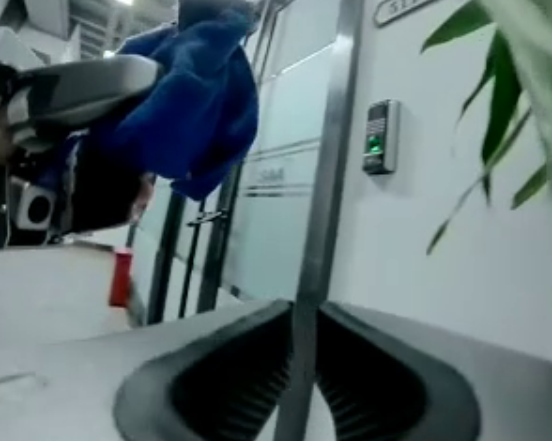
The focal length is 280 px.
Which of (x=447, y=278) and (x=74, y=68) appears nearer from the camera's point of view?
(x=74, y=68)

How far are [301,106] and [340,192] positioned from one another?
1.668 ft

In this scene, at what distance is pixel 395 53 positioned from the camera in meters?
0.635

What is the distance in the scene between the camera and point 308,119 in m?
1.015

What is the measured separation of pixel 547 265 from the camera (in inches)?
13.28

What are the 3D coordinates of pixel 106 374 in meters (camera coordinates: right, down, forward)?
(-0.041, 0.038, 0.062)

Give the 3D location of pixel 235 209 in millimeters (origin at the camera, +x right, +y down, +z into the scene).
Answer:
(-200, -53, 1409)

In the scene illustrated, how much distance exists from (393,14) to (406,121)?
1.243 feet

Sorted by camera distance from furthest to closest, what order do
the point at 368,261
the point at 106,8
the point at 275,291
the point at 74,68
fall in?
1. the point at 106,8
2. the point at 275,291
3. the point at 368,261
4. the point at 74,68

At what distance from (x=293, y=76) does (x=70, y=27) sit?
3.980 metres

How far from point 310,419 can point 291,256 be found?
19.56 inches

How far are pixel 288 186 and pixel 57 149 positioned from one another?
92.7cm

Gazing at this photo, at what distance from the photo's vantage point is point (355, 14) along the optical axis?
75.8 cm

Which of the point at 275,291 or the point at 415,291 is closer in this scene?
the point at 415,291

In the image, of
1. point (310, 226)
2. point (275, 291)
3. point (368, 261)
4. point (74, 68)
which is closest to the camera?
point (74, 68)

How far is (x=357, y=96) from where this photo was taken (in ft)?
2.423

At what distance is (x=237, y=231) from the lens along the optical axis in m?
1.356

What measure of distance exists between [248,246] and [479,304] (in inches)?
37.04

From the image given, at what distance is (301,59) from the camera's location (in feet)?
3.702

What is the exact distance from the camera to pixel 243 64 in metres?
0.141

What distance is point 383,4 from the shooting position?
0.682 metres

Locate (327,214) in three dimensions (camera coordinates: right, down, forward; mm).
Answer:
(138, -13, 757)

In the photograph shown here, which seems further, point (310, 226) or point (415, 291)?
point (310, 226)
